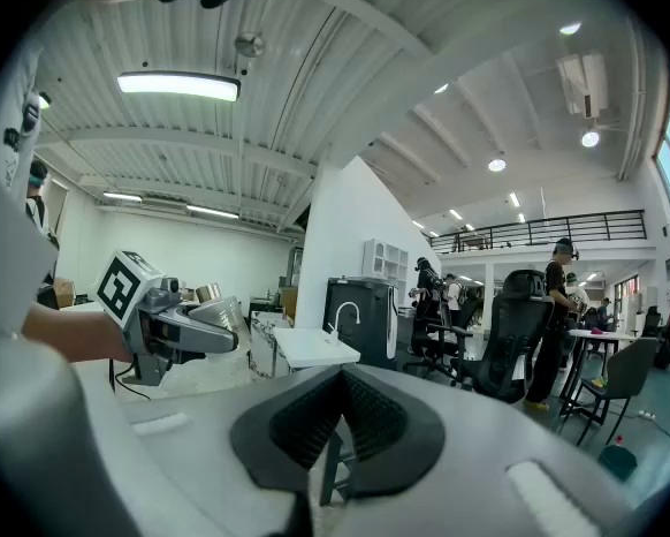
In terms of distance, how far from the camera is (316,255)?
1.803 metres

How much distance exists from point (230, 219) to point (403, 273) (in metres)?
4.450

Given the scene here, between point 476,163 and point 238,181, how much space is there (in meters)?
6.985

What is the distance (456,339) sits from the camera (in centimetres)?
155.1

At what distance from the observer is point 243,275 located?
4.356m

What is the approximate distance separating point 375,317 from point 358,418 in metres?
1.474

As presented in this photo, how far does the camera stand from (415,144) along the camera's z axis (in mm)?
4802

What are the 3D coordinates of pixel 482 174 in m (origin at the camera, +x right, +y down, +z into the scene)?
(4.805, -3.186, 4.273)

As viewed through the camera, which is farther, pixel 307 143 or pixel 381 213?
pixel 381 213

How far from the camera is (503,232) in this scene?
4053mm

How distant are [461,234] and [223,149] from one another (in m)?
7.115

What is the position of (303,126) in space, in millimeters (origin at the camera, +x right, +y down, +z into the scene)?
(-344, -1496, 1550)

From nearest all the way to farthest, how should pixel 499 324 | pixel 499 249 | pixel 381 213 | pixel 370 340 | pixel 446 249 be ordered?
pixel 499 324 < pixel 370 340 < pixel 381 213 < pixel 499 249 < pixel 446 249

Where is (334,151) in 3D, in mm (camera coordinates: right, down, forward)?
(-17, -1303, 1750)

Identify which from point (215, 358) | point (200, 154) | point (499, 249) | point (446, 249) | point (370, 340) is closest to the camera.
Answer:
point (215, 358)

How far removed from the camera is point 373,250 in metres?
2.886

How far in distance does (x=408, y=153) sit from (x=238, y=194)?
537.0 cm

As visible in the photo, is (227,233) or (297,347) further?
(227,233)

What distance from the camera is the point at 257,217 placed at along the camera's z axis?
4.125 m

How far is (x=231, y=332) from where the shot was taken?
0.583ft

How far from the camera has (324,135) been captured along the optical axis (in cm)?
166.9

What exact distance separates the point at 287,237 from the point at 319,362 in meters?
4.163

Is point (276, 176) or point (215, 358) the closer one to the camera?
point (215, 358)
